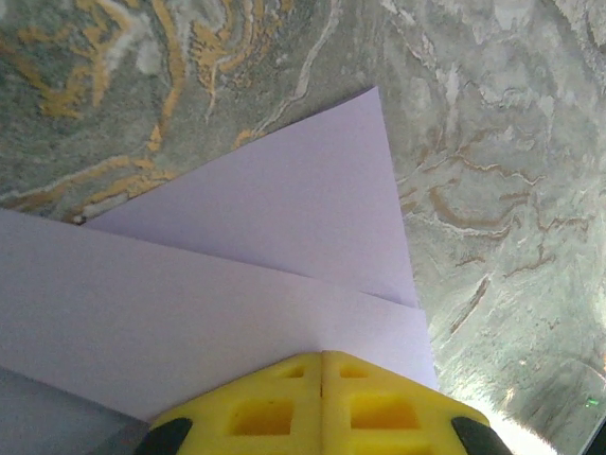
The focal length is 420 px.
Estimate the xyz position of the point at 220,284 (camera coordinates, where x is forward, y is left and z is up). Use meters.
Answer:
(0.071, 0.014, -0.010)

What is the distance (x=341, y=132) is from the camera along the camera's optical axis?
0.083 m

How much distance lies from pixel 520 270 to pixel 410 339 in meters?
0.069

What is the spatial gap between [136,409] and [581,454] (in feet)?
1.173

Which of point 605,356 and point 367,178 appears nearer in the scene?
point 367,178

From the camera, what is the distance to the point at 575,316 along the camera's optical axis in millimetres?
217

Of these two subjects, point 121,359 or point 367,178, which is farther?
point 367,178

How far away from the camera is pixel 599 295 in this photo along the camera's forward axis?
23.8cm

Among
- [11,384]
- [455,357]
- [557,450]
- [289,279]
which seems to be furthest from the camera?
[557,450]

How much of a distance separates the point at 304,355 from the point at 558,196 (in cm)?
13.6

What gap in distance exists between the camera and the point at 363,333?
0.327ft

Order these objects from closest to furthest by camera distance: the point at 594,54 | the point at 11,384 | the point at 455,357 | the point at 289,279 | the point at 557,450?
the point at 11,384, the point at 289,279, the point at 455,357, the point at 594,54, the point at 557,450

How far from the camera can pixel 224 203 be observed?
6.9 centimetres

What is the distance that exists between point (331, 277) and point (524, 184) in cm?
9.4

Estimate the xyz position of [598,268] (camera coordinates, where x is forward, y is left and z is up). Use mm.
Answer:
(225, -163, -23)

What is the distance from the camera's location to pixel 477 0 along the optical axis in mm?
103

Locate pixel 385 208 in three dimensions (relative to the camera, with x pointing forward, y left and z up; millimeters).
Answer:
(96, -19, 4)

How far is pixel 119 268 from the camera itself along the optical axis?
0.060 m

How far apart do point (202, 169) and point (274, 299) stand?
2.8 cm

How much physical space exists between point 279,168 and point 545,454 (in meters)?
0.258

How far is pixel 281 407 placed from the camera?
71mm

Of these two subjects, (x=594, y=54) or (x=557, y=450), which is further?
(x=557, y=450)

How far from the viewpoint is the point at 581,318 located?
22.3 cm
